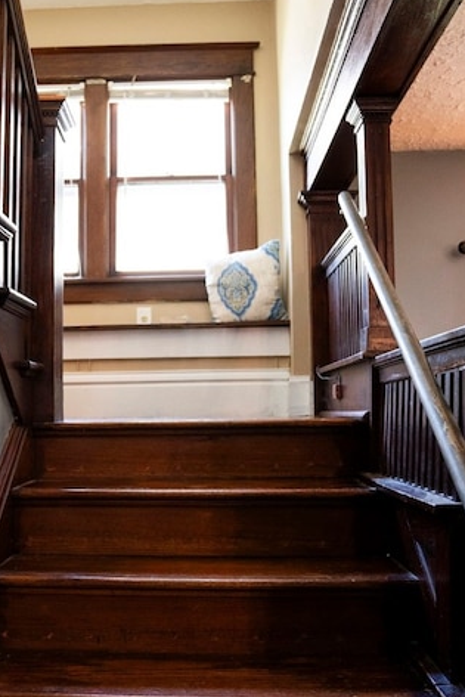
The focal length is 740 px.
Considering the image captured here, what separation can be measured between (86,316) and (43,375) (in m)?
2.01

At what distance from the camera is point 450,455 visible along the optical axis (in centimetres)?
121

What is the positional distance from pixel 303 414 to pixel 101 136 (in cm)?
212

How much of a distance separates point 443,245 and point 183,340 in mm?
1755

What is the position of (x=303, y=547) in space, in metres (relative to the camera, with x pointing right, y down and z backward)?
(0.19, 0.53, -1.99)

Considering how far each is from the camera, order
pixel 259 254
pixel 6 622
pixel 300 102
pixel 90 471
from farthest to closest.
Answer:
pixel 259 254 > pixel 300 102 > pixel 90 471 > pixel 6 622

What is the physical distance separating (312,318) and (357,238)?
4.74 ft

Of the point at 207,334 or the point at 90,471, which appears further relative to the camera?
the point at 207,334

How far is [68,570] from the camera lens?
6.00ft

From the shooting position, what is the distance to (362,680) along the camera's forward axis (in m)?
1.57

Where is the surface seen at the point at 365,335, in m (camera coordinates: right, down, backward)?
(0.43, -0.04, -2.45)

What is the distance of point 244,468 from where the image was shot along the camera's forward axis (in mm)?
2293

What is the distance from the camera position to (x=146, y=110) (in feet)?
15.0

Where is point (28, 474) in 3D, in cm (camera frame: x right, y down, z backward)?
(-60, 37, -215)

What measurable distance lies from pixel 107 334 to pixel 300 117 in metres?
1.52

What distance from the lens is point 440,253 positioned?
182 inches

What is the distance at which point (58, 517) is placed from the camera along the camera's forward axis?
6.53ft

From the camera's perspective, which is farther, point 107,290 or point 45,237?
point 107,290

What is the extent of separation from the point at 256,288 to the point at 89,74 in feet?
5.76

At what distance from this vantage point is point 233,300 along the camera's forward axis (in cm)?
404

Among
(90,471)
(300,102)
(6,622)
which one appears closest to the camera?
(6,622)

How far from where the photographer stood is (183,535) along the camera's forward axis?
1990 millimetres

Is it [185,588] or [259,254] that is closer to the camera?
[185,588]
